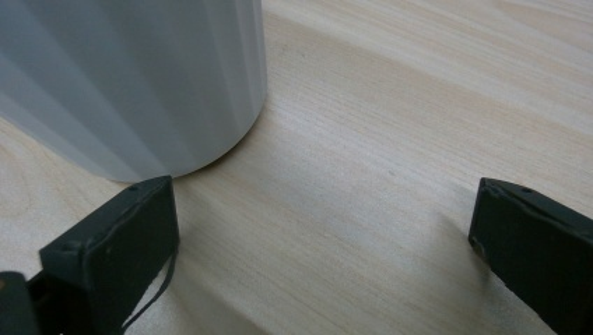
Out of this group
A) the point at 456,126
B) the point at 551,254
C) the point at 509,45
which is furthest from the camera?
the point at 509,45

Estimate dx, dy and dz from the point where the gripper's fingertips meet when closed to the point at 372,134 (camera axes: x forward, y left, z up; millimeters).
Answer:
(4, -21, 19)

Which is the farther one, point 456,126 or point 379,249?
point 456,126

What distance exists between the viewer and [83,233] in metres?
0.056

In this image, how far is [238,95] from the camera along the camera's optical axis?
0.091 m

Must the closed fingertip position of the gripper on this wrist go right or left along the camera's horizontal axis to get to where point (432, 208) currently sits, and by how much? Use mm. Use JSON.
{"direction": "right", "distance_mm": 38}

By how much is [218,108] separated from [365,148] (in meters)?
0.056

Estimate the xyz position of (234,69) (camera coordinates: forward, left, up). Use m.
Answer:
(0.083, 0.017, 0.027)

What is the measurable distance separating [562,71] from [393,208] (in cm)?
10.4

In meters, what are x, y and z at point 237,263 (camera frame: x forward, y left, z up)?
(0.095, 0.018, -0.030)

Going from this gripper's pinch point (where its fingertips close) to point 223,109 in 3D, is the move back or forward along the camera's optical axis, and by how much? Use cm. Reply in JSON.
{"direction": "back", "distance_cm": 2.4}

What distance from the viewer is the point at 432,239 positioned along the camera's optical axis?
3.87 inches

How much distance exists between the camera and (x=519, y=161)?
11.1 cm

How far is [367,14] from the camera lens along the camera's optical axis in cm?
14.9

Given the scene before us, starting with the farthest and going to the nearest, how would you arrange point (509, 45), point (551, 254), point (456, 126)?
point (509, 45) > point (456, 126) > point (551, 254)

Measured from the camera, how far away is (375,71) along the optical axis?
5.18 inches

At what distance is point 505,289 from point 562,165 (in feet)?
0.178

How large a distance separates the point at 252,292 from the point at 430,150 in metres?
0.080

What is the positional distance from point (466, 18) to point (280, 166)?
0.396 ft

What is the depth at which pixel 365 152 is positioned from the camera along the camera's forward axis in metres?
0.113

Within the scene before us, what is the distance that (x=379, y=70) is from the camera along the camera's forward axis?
132mm

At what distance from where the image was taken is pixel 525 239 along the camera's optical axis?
0.220 feet

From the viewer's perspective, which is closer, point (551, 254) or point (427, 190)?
point (551, 254)

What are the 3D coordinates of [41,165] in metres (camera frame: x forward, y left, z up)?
(0.111, 0.094, 0.001)

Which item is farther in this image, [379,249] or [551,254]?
[379,249]

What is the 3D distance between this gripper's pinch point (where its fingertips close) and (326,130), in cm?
2.2

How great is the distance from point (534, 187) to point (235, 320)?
0.362ft
